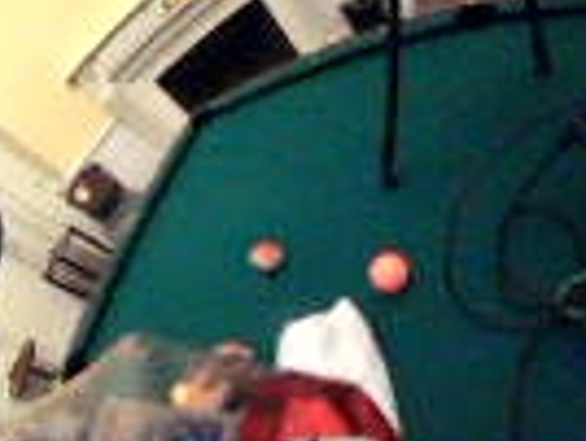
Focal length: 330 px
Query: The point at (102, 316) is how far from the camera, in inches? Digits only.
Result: 38.1
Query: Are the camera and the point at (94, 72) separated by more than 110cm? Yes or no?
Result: yes
